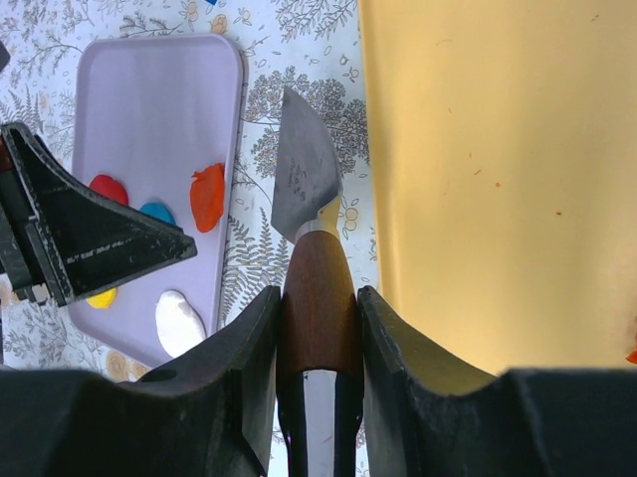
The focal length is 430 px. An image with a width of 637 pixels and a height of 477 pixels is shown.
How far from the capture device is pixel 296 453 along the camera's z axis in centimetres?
10.2

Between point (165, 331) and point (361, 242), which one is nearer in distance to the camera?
point (361, 242)

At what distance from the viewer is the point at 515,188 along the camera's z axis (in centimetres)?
25.3

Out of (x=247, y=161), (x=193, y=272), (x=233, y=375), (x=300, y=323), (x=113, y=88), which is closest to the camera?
(x=233, y=375)

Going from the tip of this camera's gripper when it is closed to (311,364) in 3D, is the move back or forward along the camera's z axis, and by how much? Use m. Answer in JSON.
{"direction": "back", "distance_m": 0.042}

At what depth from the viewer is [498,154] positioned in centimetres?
25.6

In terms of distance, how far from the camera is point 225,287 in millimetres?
377

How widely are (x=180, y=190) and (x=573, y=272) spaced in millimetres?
317

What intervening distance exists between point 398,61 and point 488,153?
8.6 centimetres

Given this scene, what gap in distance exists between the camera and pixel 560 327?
245mm

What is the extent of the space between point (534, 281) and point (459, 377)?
0.206 metres

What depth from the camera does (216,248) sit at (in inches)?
14.86

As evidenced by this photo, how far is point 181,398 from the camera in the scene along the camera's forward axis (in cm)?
4.2

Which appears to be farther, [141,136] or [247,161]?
[141,136]

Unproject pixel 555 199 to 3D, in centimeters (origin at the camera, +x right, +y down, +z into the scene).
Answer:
(13.5, -2.2, 24.2)

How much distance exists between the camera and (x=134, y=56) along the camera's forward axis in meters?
0.416

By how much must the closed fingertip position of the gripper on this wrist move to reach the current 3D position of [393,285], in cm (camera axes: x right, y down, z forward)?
(5.1, 1.2, 14.4)

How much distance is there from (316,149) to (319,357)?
13.5 centimetres

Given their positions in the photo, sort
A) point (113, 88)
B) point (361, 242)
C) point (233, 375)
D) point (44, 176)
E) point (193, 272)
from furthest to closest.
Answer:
1. point (113, 88)
2. point (193, 272)
3. point (361, 242)
4. point (44, 176)
5. point (233, 375)

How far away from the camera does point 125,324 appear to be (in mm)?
450

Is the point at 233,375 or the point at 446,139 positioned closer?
the point at 233,375

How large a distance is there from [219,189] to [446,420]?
0.337 meters

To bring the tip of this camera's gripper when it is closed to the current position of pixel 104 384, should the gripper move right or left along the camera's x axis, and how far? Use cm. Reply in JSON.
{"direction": "left", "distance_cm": 1.7}

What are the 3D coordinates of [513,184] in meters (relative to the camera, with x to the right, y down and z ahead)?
(0.115, -0.032, 0.253)

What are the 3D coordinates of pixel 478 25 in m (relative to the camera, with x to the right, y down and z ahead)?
(0.096, -0.129, 0.258)

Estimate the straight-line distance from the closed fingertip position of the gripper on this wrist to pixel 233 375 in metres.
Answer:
0.076

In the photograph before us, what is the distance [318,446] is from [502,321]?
195 millimetres
